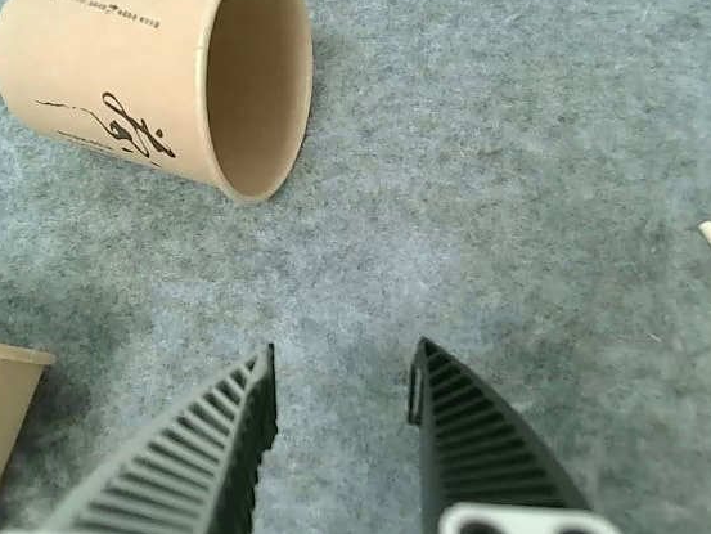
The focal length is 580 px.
If you stretched a string from point [302, 525] straight to point [592, 422], how long would it be? 8.7 cm
How far is point [702, 224] from where the picture was taken? 18.4 cm
Camera distance of point [37, 512]? 16.9 cm
how far away is point [302, 525] from the camera in this shot 16.3 cm
